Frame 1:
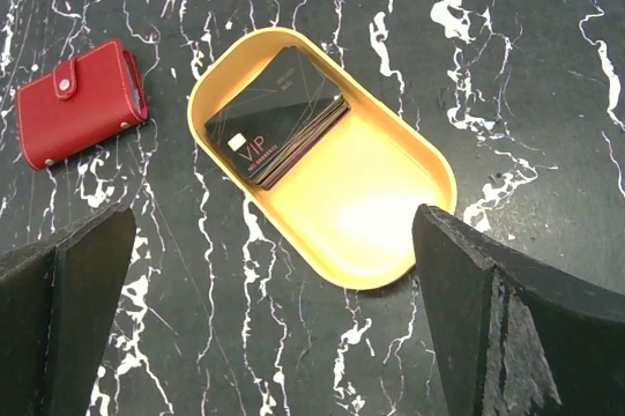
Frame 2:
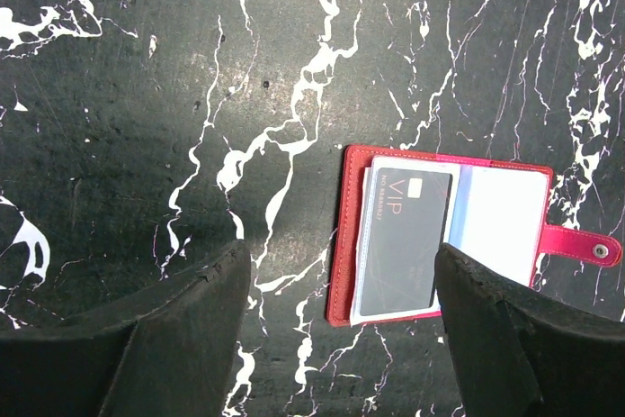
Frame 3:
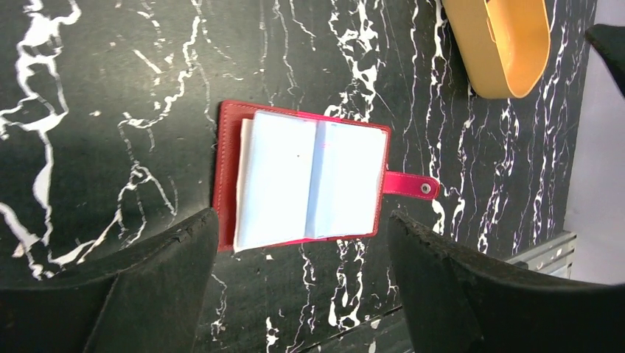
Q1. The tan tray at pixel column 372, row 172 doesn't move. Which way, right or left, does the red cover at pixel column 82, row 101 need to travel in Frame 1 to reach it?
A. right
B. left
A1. A

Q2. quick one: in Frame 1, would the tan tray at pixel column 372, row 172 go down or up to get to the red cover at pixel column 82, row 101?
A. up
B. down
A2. A

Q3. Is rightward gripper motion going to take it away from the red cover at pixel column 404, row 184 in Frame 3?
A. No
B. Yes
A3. A

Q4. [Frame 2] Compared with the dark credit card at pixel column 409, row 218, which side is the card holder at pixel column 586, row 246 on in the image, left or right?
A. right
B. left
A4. A

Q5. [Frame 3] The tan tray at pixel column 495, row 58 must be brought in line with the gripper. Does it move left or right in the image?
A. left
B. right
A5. A

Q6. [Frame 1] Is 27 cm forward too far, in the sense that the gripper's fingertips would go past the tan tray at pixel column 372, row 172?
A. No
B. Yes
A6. B

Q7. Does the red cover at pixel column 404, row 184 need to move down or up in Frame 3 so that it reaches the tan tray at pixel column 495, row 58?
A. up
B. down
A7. A

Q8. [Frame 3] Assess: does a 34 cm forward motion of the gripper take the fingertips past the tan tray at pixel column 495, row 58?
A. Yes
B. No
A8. A

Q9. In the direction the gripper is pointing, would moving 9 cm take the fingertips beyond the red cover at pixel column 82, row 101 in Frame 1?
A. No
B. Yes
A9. A

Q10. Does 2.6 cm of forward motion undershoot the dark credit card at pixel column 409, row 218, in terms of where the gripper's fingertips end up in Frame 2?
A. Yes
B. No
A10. A

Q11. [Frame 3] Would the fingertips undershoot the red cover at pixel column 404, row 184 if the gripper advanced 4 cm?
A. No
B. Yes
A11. B

